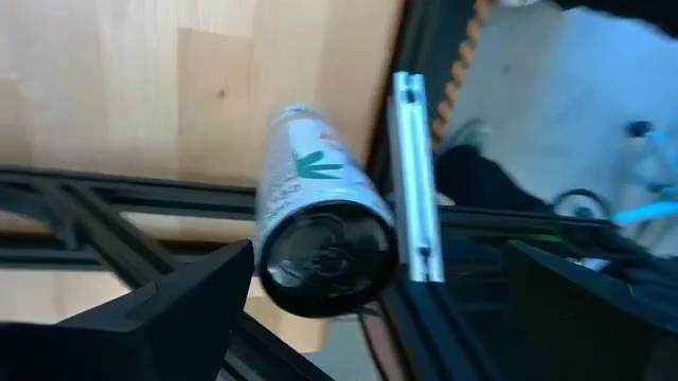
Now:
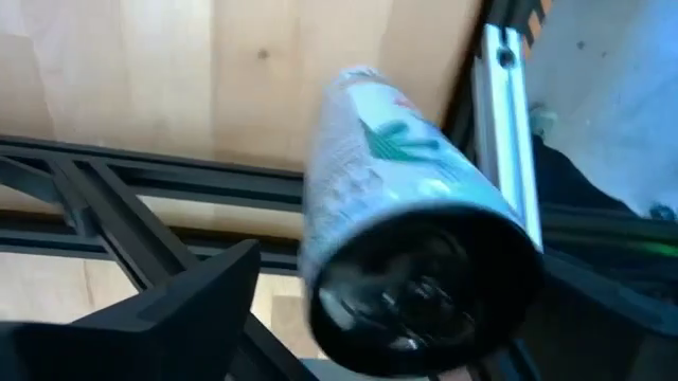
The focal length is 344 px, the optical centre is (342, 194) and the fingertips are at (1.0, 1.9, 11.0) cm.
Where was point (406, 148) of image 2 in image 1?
[322, 169]
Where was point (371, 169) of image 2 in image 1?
[296, 183]
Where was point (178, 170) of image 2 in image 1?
[150, 189]
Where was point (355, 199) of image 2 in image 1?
[285, 201]
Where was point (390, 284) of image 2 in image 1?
[309, 252]
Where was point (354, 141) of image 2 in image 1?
[289, 164]
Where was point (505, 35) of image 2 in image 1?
[409, 78]
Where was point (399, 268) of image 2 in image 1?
[313, 242]
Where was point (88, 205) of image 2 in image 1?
[77, 222]
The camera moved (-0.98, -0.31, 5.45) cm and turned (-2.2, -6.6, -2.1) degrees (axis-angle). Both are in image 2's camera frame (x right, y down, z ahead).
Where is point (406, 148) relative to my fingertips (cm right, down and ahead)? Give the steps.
In image 1: (322, 169)
Lens distortion: small
With the camera's turn undone = (322, 169) rotated by (2.2, 6.6, 2.1) degrees = (363, 156)
Shift in x = 363 − 406 = -43 px
Pixels from centre = 363 − 342 = 21 px
Depth = (focal length × move right − pixels from centre × move ahead) ÷ shift = (344 × (-0.98) − 21 × 5.45) ÷ (-43) = (-337.12 − 114.45) ÷ (-43) = -451.57 ÷ (-43) = 10.5 cm
Right of the camera = (x − centre x) × depth ÷ focal length = (406 − 342) × 10.5 ÷ 344 = 2.0 cm
Down from the camera = (y − centre y) × depth ÷ focal length = (148 − 194) × 10.5 ÷ 344 = -1.4 cm
From the fingertips = (right, down, depth) − fingertips = (2.0, -1.4, 10.5) − (1.0, 1.9, 11.0) = (1.0, -3.3, -0.5) cm
Would the fingertips close on that exact spot? no
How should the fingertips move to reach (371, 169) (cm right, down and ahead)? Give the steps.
In image 1: (296, 183)
Lens distortion: small
With the camera's turn undone = (296, 183) rotated by (2.2, 6.6, 2.1) degrees = (337, 169)
Shift in x = 337 − 371 = -34 px
Pixels from centre = 337 − 342 = -5 px
Depth = (focal length × move right − pixels from centre × move ahead) ÷ shift = (344 × (-0.98) − (-5) × 5.45) ÷ (-34) = (-337.12 − (-27.25)) ÷ (-34) = -309.87 ÷ (-34) = 9.1 cm
Right of the camera = (x − centre x) × depth ÷ focal length = (371 − 342) × 9.1 ÷ 344 = 0.8 cm
Down from the camera = (y − centre y) × depth ÷ focal length = (169 − 194) × 9.1 ÷ 344 = -0.7 cm
From the fingertips = (right, down, depth) − fingertips = (0.8, -0.7, 9.1) − (1.0, 1.9, 11.0) = (-0.2, -2.6, -1.9) cm
Would the fingertips close on that exact spot? no
